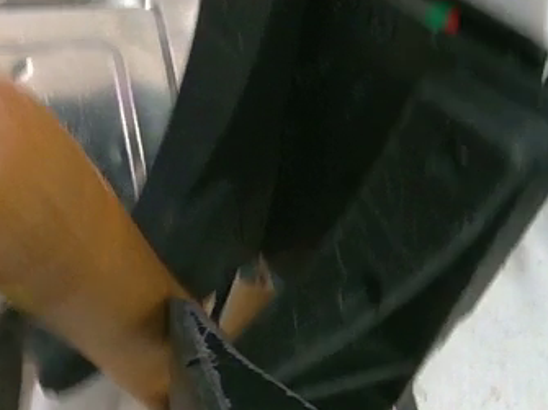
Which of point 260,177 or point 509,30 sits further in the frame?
point 260,177

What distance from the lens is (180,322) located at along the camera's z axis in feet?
0.41

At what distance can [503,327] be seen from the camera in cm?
31.9

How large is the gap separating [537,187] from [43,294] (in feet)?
0.30

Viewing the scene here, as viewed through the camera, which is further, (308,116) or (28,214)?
(308,116)

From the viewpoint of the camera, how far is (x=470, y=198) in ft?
0.44

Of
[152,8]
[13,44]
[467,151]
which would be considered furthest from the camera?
[152,8]

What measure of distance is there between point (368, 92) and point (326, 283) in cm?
4.1

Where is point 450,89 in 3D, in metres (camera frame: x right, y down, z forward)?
(0.031, -0.021, 0.138)

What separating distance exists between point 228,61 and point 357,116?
31 millimetres

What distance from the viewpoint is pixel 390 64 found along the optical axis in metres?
0.15

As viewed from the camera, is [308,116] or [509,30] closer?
[509,30]

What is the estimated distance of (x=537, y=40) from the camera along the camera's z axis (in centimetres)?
14.6

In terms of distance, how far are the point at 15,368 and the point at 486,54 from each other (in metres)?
0.11

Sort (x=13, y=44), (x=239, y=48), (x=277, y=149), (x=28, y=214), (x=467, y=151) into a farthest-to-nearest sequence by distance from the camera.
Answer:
(x=13, y=44) → (x=277, y=149) → (x=239, y=48) → (x=467, y=151) → (x=28, y=214)

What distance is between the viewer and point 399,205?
14.1 cm

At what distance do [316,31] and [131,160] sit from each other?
137 mm

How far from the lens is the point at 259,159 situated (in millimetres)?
184

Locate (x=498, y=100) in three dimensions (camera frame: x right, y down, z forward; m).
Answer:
(0.039, -0.018, 0.138)

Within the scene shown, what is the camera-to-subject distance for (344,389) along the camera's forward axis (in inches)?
6.73

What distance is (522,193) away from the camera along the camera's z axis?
137mm

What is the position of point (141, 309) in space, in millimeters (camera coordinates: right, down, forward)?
(-28, 22, 146)
